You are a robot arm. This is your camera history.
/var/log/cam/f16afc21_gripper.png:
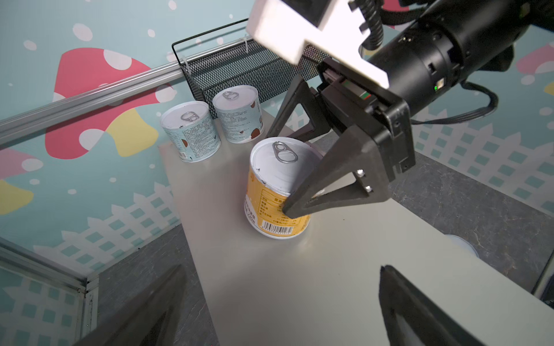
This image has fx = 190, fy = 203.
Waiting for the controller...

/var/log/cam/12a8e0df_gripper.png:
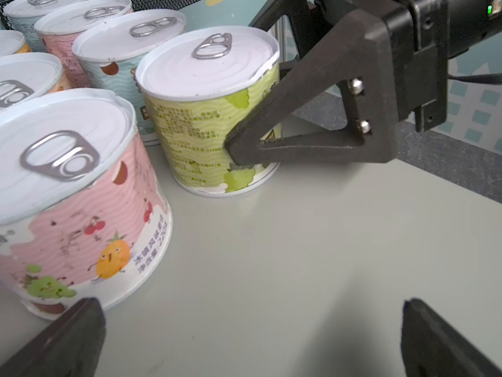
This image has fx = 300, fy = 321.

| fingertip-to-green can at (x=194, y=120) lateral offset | Left: 2.3 cm |
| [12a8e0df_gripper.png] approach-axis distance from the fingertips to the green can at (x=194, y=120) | 6.7 cm |
